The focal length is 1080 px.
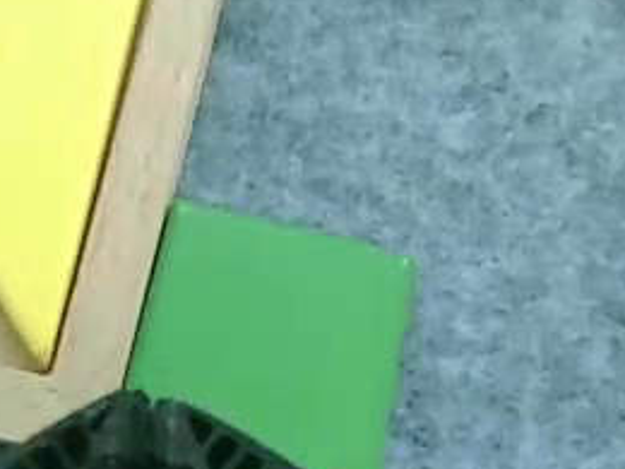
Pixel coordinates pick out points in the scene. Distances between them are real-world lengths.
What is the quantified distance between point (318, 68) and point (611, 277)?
0.055 meters

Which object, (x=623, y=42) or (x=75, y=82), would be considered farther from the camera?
(x=623, y=42)

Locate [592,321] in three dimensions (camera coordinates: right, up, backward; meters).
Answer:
(0.041, -0.013, -0.165)

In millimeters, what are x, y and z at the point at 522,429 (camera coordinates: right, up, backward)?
(30, -28, -159)

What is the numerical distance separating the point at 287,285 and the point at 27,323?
36mm

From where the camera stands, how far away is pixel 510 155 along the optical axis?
0.171 metres

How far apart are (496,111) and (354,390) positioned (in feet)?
0.172

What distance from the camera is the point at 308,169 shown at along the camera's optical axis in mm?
167

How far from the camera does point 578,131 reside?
0.570 feet

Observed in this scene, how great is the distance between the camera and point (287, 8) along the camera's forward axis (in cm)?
17.4

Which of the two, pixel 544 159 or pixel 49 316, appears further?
pixel 544 159

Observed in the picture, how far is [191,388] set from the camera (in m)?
0.146

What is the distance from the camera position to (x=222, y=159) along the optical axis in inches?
6.51

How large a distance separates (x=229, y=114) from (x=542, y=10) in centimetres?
5.4

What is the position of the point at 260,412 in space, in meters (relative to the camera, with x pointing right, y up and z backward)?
(-0.007, -0.024, -0.146)

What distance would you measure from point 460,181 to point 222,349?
1.86 inches

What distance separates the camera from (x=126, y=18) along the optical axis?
0.160m

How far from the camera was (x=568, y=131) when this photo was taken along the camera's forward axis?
0.569 ft

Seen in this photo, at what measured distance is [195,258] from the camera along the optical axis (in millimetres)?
151
